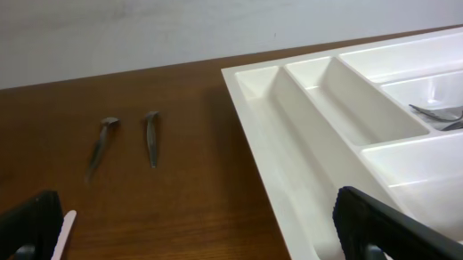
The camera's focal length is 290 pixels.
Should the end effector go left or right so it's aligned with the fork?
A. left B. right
B.
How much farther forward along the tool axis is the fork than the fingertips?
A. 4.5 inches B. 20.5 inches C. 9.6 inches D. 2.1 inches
C.
